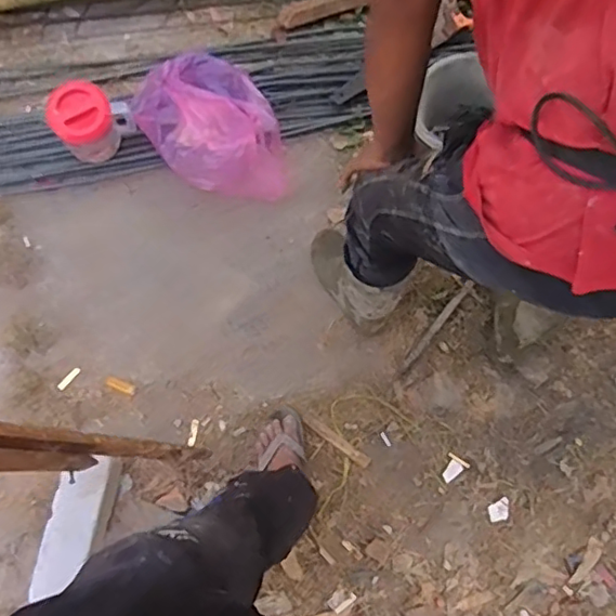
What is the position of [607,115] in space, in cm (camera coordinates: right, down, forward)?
(24.9, -15.8, 53.4)

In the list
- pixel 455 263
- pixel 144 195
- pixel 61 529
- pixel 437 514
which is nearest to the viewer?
pixel 455 263

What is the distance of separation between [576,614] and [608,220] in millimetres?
1091

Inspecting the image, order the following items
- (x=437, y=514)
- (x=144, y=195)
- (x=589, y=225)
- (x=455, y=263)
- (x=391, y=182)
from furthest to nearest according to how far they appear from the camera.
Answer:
(x=144, y=195) → (x=437, y=514) → (x=391, y=182) → (x=455, y=263) → (x=589, y=225)

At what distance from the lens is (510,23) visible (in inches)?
23.86

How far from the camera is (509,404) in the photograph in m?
1.43

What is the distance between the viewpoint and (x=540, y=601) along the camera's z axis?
1.29m

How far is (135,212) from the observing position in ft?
4.92

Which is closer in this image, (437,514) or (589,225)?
(589,225)

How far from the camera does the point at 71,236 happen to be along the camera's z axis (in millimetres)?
1473

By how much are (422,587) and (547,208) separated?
3.251ft

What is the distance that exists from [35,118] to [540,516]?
150.0 cm

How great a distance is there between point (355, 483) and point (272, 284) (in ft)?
1.64

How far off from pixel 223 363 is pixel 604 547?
3.146ft

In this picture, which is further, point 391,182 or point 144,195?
point 144,195

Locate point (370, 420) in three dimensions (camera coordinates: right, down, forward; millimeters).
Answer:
(142, 259, 1379)

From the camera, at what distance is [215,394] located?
1378 mm

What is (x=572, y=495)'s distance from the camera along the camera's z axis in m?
1.37

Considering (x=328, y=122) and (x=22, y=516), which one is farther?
(x=328, y=122)

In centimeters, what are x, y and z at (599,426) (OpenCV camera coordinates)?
(67.6, 27.8, 141.7)

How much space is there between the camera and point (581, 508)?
53.97 inches

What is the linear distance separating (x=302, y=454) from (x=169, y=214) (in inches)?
25.46

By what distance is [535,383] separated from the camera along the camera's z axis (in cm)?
144.4
